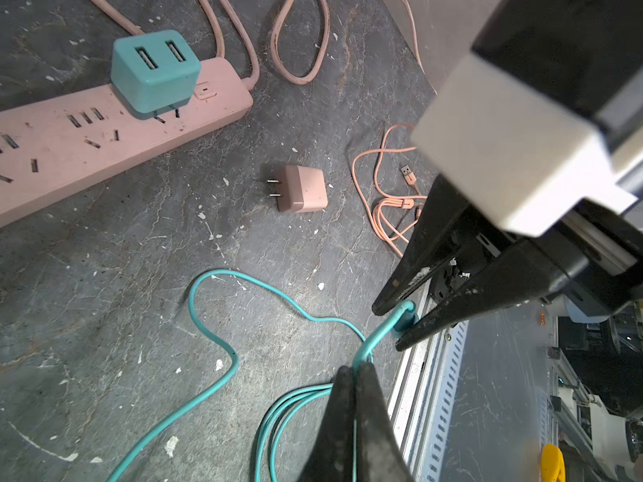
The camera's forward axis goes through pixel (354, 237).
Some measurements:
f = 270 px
Give the teal charger's location relative to the fingertip point as (x, y, z) in centimeters; axes follow the camera with x forward, y left, z up.
=> [6.2, 11.6, 14.0]
Report the vector from the camera to the pink power strip as three numbers in centimeters, with axes x forward, y left, z up.
=> [15.3, 17.5, 4.4]
